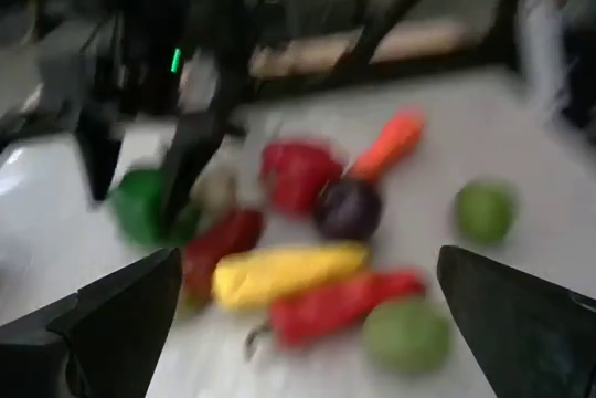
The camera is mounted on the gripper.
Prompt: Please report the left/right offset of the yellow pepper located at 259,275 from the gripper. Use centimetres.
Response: The lateral move that lines the hand up with the yellow pepper located at 259,275 is 2.3 centimetres left.

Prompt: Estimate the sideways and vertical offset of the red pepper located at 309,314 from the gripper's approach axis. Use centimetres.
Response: In gripper coordinates, pointing the fingers straight at the red pepper located at 309,314 calls for a shift of 1.1 centimetres right and 9.8 centimetres down.

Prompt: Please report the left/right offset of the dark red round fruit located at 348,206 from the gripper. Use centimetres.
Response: The lateral move that lines the hand up with the dark red round fruit located at 348,206 is 4.3 centimetres right.

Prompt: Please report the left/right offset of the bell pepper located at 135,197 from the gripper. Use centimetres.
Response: The lateral move that lines the hand up with the bell pepper located at 135,197 is 12.8 centimetres left.

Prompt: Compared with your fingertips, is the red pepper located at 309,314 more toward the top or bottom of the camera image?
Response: The red pepper located at 309,314 is closer to the bottom edge than the fingertips.

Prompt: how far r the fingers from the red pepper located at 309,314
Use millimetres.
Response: The straight-line distance between the gripper tips and the red pepper located at 309,314 is 144 millimetres.

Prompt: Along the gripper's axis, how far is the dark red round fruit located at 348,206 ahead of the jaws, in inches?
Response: Looking down the gripper's axis, the fingertips are behind the dark red round fruit located at 348,206 by 6.3 inches.

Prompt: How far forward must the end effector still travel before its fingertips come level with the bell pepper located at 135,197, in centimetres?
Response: To be level with the bell pepper located at 135,197, the gripper must still advance 18.1 centimetres.

